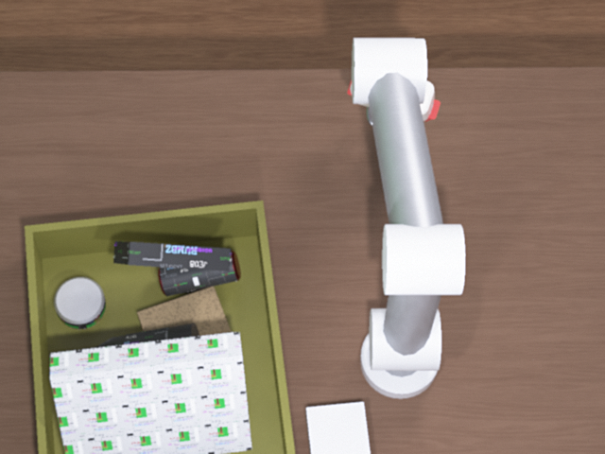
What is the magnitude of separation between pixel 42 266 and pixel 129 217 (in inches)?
7.81

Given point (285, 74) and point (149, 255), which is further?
point (285, 74)

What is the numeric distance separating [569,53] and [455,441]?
131.5 centimetres

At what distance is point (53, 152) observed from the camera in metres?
2.825

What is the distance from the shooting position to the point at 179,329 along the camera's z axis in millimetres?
2592

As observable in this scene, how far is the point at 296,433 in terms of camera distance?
8.624 feet

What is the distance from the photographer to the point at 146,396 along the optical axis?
2.435 m

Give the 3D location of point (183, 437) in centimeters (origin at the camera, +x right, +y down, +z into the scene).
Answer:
(-18.7, 33.2, 249.5)

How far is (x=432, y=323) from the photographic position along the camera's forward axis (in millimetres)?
2461

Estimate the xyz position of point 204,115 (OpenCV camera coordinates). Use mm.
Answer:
(-177, -201, 2860)

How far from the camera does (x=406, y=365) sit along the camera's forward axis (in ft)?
8.362

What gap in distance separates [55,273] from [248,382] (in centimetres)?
38.7

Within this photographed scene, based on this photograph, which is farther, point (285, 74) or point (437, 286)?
point (285, 74)

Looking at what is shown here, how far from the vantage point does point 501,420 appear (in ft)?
8.677

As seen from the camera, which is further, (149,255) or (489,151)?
(489,151)

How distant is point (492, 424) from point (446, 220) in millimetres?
375

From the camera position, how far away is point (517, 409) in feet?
8.704
